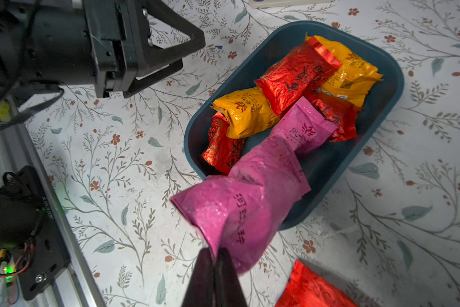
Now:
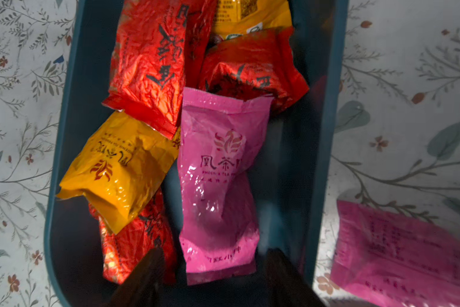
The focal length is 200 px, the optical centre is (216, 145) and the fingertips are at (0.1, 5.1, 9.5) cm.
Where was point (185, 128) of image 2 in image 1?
[292, 112]
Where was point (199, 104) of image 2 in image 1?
[302, 108]
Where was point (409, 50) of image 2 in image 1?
[416, 158]
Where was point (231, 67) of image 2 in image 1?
[323, 104]
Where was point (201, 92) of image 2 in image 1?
[308, 103]
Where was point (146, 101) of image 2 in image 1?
[275, 92]
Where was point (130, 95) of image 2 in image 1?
[270, 85]
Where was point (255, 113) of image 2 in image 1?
[324, 129]
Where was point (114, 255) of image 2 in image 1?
[215, 148]
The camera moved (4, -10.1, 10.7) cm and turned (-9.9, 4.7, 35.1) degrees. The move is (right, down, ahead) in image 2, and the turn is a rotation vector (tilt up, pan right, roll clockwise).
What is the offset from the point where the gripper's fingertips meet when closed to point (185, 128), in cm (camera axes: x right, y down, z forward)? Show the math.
Match in image 1: (292, 112)
Lens distortion: small
Corrected for the turn = (292, 112) rotated by (9.9, -4.7, -35.1) degrees = (235, 43)
Parallax in y = 43 - 128 = -85 px
Pixels from centre = 43 - 145 = -102 px
Depth = (focal length * move down - pixels from centre * move ahead) / parallax = (200 * (-10.1) - (-102) * 10.7) / (-85) = (-2020 - (-1091.4)) / (-85) = -928.6 / (-85) = 10.9 cm
Right of the camera = (x - centre x) * depth / focal length = (185 - 216) * 10.9 / 200 = -1.7 cm
Down from the camera = (y - centre y) * depth / focal length = (128 - 145) * 10.9 / 200 = -0.9 cm
From the fingertips = (right, down, depth) - fingertips = (-1.7, -0.9, 10.9) - (0.1, 5.1, 9.5) = (-1.8, -6.0, 1.4) cm
If I closed now, would that point be between the fingertips? no
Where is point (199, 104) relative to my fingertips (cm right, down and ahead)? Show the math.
Match in image 1: (302, 108)
Lens distortion: small
Corrected for the turn = (302, 108) rotated by (9.9, -4.7, -35.1) degrees = (241, 34)
Parallax in y = 34 - 104 = -70 px
Pixels from centre = 34 - 145 = -111 px
Depth = (focal length * move down - pixels from centre * move ahead) / parallax = (200 * (-10.1) - (-111) * 10.7) / (-70) = (-2020 - (-1187.7)) / (-70) = -832.3 / (-70) = 11.9 cm
Right of the camera: about -1.0 cm
Down from the camera: about -2.2 cm
From the fingertips = (right, down, depth) - fingertips = (-1.0, -2.2, 11.9) - (0.1, 5.1, 9.5) = (-1.1, -7.3, 2.4) cm
If I closed now, would that point be between the fingertips? no
